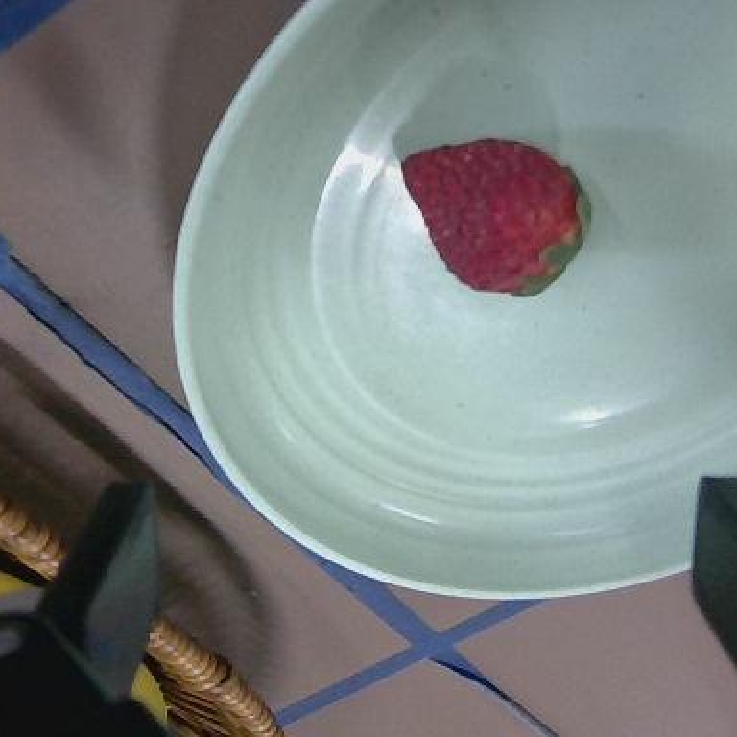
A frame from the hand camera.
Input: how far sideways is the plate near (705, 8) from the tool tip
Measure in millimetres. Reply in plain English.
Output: It comes to 54 mm to the right.
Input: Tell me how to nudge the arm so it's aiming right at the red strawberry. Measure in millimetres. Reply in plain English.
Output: The offset is 18 mm to the right and 45 mm up.
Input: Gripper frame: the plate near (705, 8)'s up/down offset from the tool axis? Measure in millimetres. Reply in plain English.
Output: I'd say 85 mm up.
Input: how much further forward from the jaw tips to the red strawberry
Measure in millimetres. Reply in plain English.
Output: Looks like 38 mm.
